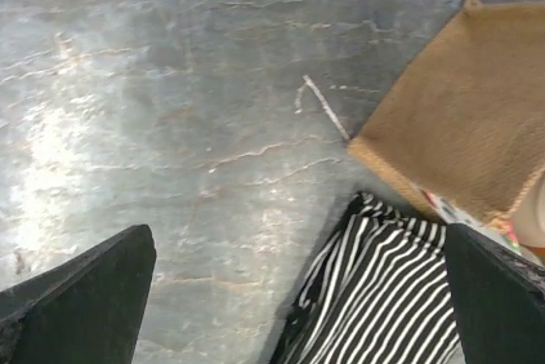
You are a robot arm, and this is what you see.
How distant is the striped cloth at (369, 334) from the gripper fingertips? Answer in cm. Number only.
24.3

